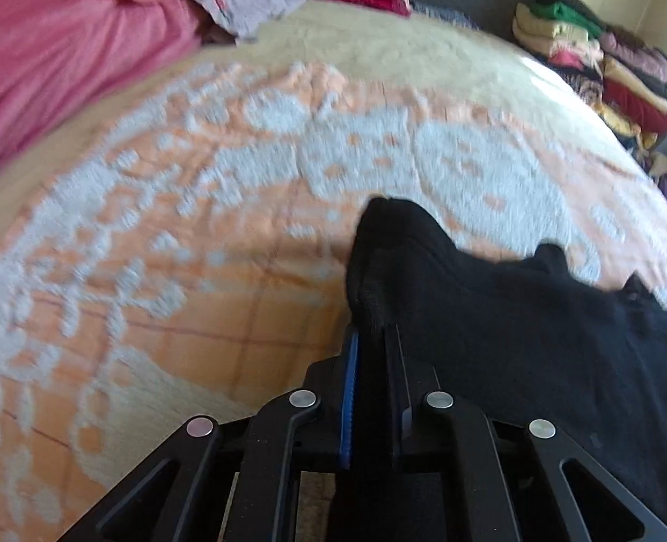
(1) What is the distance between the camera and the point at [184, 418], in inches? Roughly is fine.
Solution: 5 in
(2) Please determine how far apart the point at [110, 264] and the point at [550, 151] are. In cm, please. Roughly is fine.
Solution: 54 cm
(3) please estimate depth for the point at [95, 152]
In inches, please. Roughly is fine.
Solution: 9 in
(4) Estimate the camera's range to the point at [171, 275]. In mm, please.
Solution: 173 mm
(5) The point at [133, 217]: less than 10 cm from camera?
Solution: no
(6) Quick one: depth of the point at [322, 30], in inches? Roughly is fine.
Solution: 24 in
